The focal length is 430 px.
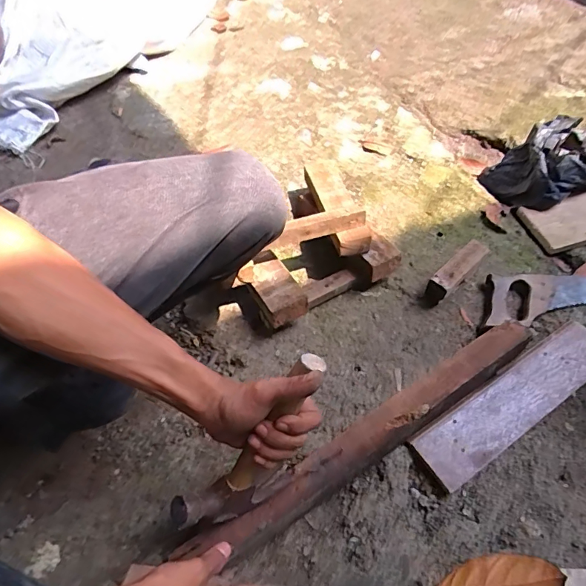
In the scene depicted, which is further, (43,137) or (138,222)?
(43,137)

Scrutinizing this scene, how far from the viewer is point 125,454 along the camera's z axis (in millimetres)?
576

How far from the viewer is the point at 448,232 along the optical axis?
2.598 ft

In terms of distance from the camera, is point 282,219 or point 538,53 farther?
point 538,53

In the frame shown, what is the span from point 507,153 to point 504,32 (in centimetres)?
54.9

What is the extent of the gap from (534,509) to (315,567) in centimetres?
28.8

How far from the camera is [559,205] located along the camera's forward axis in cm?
81.1

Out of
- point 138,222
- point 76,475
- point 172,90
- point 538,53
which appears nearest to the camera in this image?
point 138,222

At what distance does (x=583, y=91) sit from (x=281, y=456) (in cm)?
120.1

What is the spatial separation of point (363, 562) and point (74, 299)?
0.432 metres

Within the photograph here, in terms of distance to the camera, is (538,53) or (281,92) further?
(538,53)

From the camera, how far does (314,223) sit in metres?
0.646

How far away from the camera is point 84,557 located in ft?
1.654

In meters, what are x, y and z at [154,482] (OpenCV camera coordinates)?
(-0.177, 0.244, 0.548)

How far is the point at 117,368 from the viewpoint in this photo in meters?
0.373

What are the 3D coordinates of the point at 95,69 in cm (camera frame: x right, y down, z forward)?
(-46.6, -52.8, 105.4)

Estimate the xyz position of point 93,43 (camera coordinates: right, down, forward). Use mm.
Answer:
(-517, -649, 1163)

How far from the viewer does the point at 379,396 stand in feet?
2.004

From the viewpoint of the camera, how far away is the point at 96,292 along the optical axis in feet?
1.223

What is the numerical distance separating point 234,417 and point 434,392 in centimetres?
28.8

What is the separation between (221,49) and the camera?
45.01 inches

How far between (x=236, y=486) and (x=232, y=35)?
1.183 m

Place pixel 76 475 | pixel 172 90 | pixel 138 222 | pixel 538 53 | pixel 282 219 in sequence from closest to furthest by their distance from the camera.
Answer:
1. pixel 138 222
2. pixel 282 219
3. pixel 76 475
4. pixel 172 90
5. pixel 538 53
